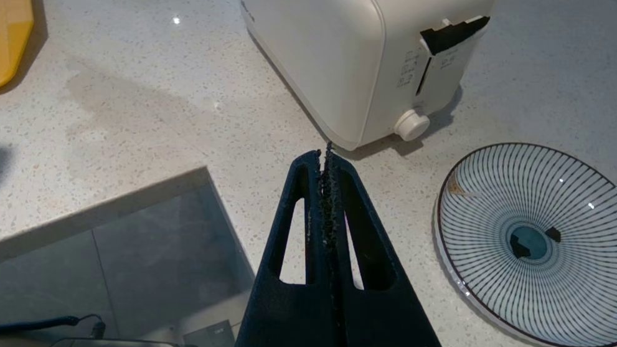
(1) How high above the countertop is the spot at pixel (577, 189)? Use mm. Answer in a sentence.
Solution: It's 20 mm up.
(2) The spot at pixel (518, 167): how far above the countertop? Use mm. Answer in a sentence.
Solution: Its height is 20 mm.
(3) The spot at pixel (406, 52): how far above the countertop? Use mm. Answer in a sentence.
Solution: It's 137 mm up.
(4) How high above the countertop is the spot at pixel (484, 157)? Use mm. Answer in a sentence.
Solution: It's 26 mm up.
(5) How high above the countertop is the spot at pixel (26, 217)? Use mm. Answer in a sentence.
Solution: Its height is 0 mm.
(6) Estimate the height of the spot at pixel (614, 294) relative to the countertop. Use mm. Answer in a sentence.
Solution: Its height is 15 mm.
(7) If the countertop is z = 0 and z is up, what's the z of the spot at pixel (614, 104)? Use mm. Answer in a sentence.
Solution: It's 0 mm up.
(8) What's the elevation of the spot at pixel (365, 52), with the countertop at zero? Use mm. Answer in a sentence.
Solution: It's 140 mm up.
